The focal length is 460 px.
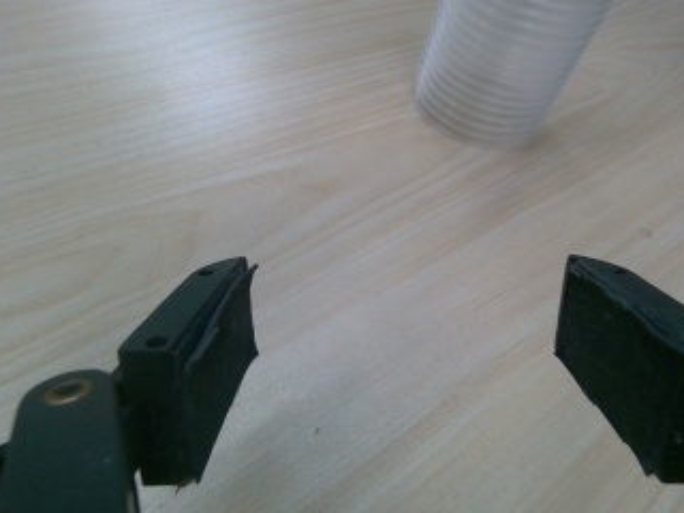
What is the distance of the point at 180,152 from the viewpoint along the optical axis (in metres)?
0.195

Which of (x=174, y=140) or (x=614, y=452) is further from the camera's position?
(x=174, y=140)

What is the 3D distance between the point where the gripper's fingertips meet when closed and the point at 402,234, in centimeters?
7.7

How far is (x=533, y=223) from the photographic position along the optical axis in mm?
201

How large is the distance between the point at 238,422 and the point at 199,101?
0.486 feet

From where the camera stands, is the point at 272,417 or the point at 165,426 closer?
the point at 165,426

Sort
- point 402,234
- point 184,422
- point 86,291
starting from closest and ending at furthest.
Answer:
point 184,422 < point 86,291 < point 402,234

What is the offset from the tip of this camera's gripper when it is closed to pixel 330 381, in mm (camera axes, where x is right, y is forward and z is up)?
(-19, 36, -33)

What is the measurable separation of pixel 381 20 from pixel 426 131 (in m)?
0.102

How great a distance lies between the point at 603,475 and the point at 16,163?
23.5 centimetres

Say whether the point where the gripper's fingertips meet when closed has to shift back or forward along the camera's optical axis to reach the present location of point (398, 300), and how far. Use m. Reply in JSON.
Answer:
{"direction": "forward", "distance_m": 0.057}

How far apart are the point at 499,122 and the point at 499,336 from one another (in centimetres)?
10.7

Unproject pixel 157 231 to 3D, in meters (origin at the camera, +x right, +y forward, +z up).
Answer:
(-0.067, 0.171, 0.009)

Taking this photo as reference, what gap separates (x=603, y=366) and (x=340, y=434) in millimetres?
81

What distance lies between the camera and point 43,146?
0.187 m

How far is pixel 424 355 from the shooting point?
6.19 inches

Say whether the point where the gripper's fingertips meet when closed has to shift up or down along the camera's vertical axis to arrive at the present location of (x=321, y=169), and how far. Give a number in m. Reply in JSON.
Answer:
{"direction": "up", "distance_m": 0.044}

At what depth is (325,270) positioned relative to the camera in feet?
0.563

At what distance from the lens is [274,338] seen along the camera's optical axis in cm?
15.4

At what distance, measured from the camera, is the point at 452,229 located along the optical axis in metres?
0.192

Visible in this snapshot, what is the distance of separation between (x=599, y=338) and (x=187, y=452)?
0.074 meters

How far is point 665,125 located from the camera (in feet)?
0.868

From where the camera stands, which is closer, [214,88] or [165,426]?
[165,426]

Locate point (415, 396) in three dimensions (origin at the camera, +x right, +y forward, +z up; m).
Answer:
(0.024, 0.148, -0.045)

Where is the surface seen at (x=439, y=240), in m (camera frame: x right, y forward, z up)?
(0.040, 0.188, 0.007)

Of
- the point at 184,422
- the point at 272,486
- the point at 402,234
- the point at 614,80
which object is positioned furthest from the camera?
the point at 614,80

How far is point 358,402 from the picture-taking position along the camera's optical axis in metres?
0.145
